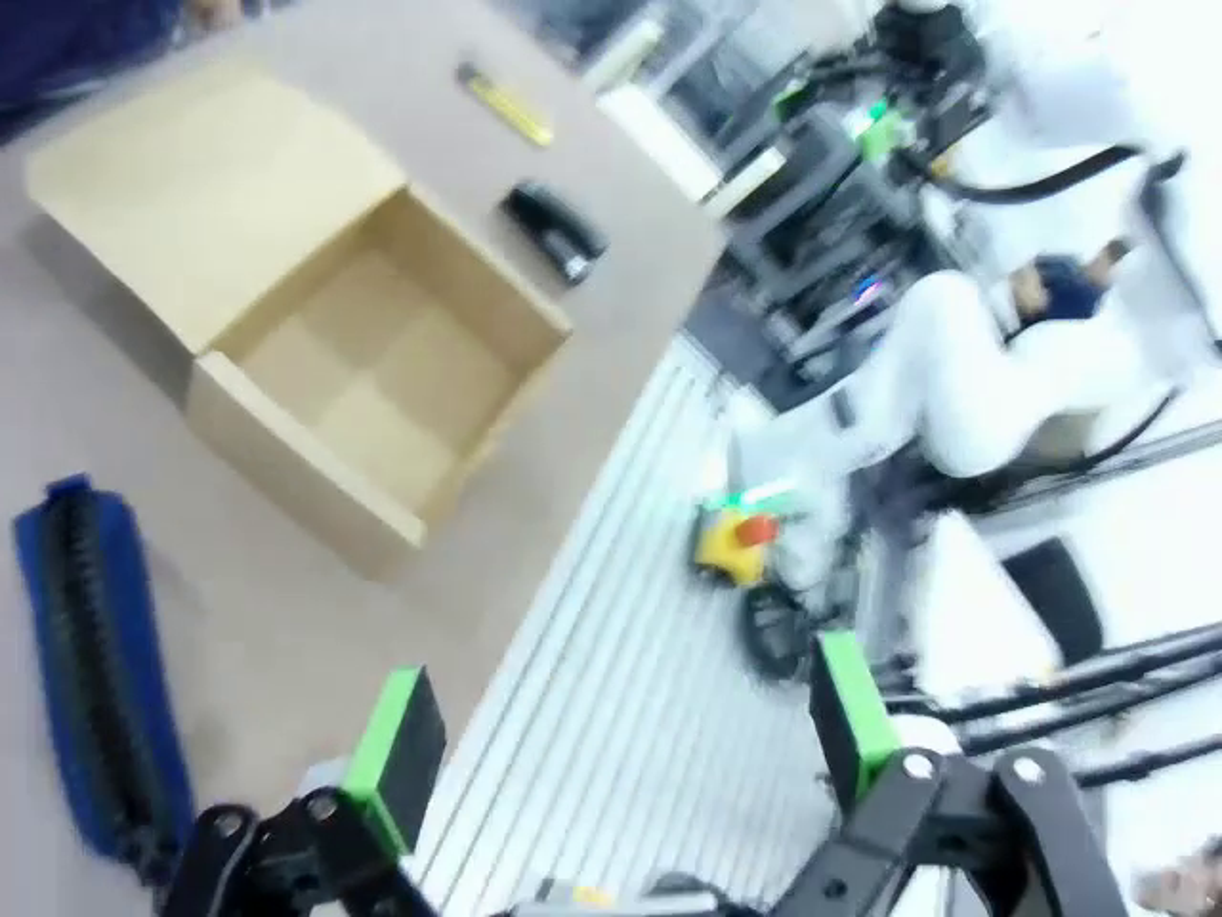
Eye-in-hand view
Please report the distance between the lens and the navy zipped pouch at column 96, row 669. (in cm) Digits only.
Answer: 26
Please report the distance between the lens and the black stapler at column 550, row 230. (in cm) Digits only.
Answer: 68
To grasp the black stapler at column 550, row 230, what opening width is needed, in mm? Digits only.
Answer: 53
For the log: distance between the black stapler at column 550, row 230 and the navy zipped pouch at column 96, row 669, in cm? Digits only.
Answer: 57
